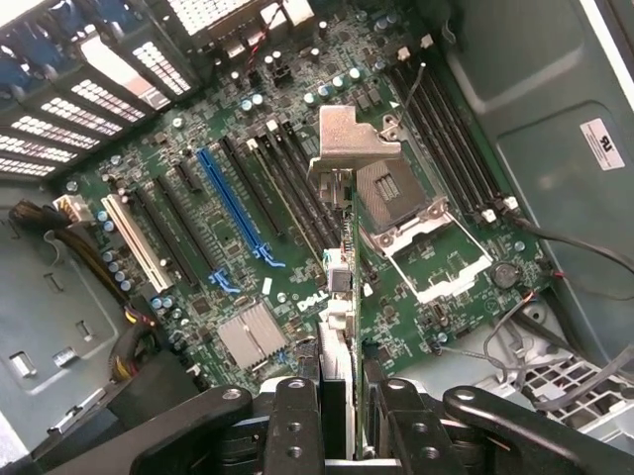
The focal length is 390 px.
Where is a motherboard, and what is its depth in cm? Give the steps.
Location: (216, 228)
Edges: (148, 304), (478, 128)
Size in the image = √((478 - 148)² + (304 - 128)²) = 374 px
Real size ≈ 30.7 cm
Distance = focal length × real size / size in the image = 390 × 30.7 / 374 = 32.0 cm
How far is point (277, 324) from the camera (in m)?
0.320
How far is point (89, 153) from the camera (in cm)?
30.5
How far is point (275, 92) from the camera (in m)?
0.311
